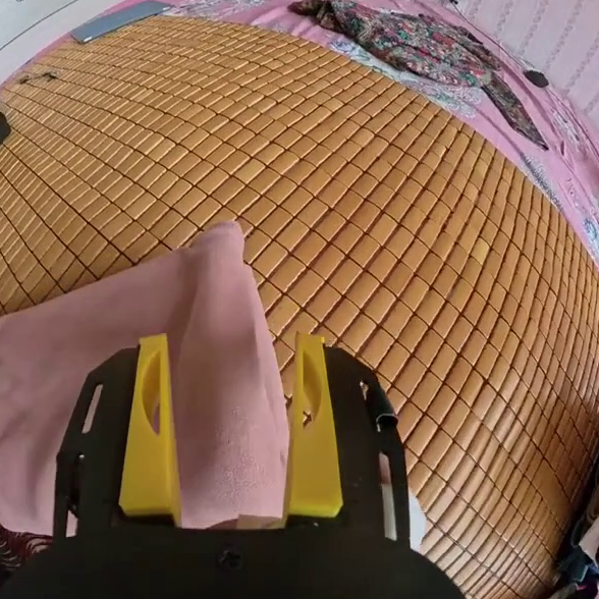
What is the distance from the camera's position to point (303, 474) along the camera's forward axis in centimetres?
6.2

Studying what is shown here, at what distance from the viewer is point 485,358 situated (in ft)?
0.95

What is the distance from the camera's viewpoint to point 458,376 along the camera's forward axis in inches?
10.93

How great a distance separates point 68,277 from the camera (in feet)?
0.81

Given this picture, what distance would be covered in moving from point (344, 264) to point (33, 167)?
0.48 meters

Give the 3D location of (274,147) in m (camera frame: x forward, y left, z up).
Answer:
(0.339, 0.024, 0.193)

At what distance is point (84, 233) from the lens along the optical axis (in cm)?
26.6

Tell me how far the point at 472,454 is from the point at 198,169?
0.44 m

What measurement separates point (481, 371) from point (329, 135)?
33.9cm

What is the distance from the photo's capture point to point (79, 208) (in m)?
0.28

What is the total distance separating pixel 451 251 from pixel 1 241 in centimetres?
59.2

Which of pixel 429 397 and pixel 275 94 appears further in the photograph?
pixel 275 94

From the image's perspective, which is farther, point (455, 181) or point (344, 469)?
point (455, 181)

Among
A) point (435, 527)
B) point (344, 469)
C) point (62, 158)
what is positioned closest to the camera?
point (344, 469)

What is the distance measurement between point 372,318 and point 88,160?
0.42m

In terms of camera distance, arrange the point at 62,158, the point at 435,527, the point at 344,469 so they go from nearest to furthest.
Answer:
the point at 344,469 < the point at 435,527 < the point at 62,158

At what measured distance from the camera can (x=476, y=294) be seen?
312 millimetres

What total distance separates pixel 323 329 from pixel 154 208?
8.99 inches

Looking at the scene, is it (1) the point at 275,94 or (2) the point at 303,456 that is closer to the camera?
(2) the point at 303,456

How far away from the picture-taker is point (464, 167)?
38.0 centimetres

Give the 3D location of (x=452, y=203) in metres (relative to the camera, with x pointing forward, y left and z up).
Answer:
(0.351, -0.206, 0.128)

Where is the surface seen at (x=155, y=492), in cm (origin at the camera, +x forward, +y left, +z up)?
(5.0, 3.1, -4.4)

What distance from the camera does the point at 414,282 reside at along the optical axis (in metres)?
0.30
